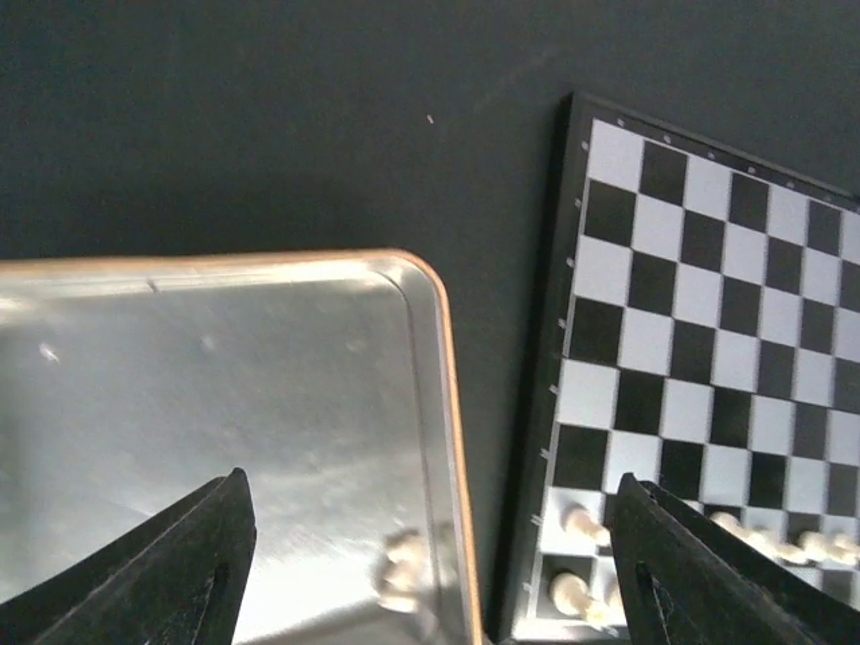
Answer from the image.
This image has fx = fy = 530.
Tell me whether the board @ <696, 370> is left or right of the end effector.
right
Please estimate how far the board @ <696, 370> lies ahead of the gripper tips along its pointing axis. I need it in cm. Number only.
17.9
